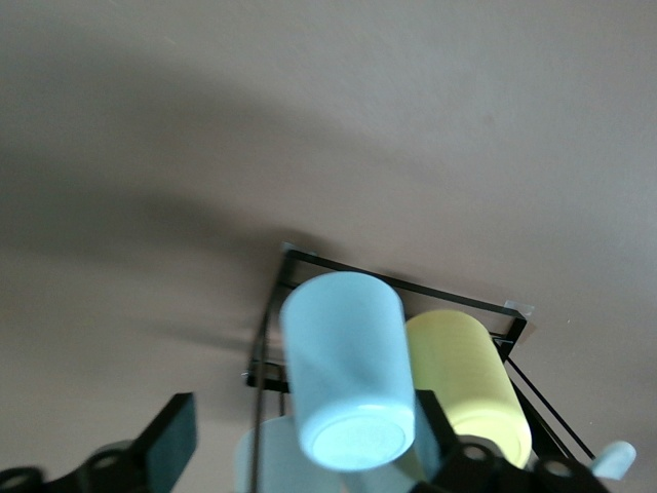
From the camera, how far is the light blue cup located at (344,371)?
Somewhere near 19.2 cm.

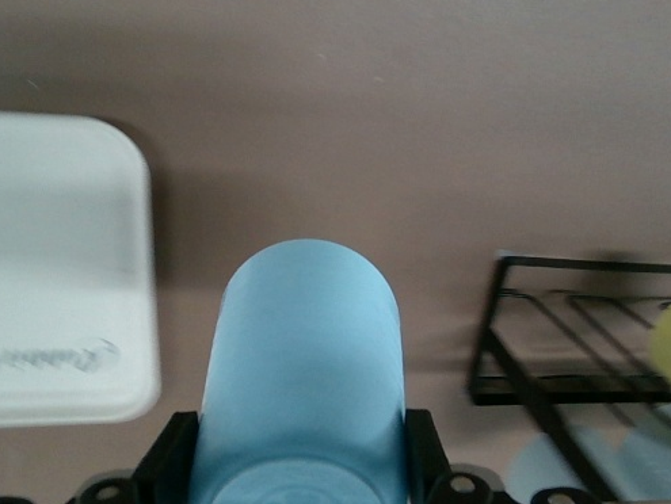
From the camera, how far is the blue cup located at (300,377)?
Somewhere near 13.9 cm.

